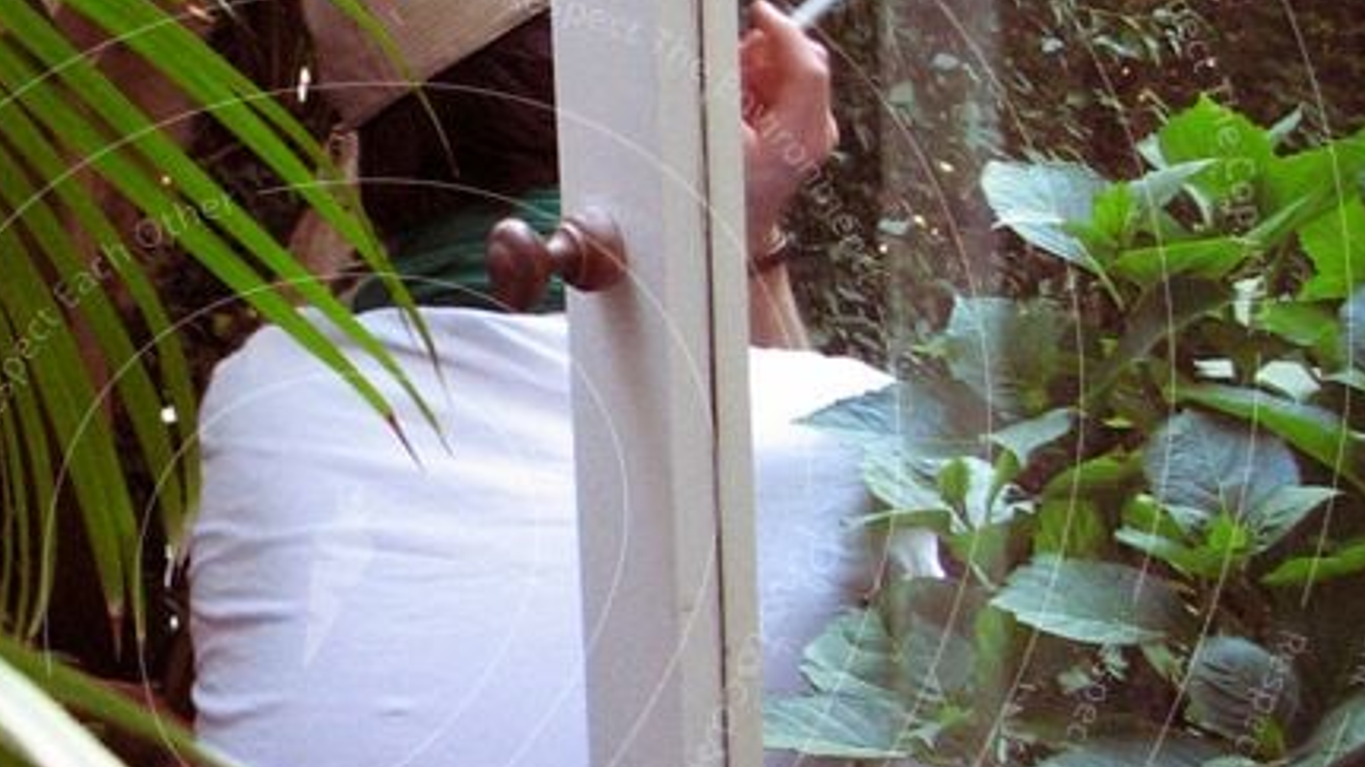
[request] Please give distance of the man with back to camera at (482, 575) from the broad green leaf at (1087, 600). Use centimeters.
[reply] 39.0 cm or so.
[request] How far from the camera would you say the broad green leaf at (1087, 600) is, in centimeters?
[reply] Approximately 225.7 cm.
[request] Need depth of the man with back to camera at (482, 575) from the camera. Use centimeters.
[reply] It's 246.6 cm away.
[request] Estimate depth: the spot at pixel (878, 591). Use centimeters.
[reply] Estimated at 241.9 cm.
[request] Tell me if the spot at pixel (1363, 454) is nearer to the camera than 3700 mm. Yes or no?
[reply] yes
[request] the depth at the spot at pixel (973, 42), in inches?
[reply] Maybe 89.6 in.
